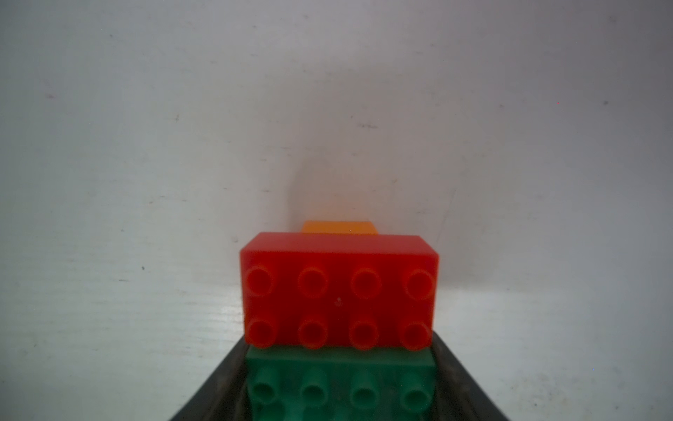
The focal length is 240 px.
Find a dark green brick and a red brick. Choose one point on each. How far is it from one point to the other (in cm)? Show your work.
Dark green brick: pixel (342, 390), depth ≈ 6.8 cm
Red brick: pixel (339, 292), depth ≈ 6.7 cm
Gap in the image plane ≈ 2.7 cm
Depth gap = 6.8 − 6.7 = 0.1 cm
Distance = √(gap in the image plane² + depth gap²) = √(2.7² + 0.1²) = 2.7 cm
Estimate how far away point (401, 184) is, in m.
0.109
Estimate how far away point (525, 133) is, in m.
0.108
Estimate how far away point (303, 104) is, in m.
0.101
